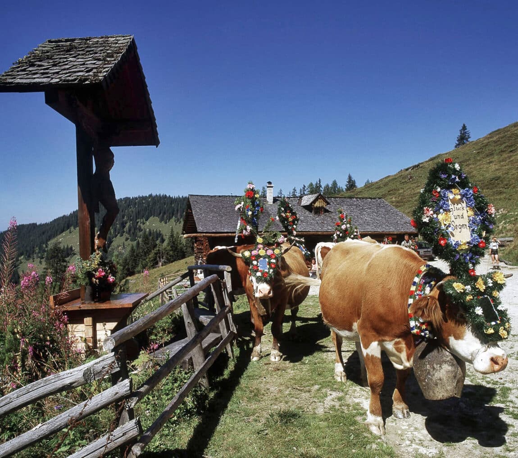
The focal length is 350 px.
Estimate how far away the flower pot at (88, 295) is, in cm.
462.5
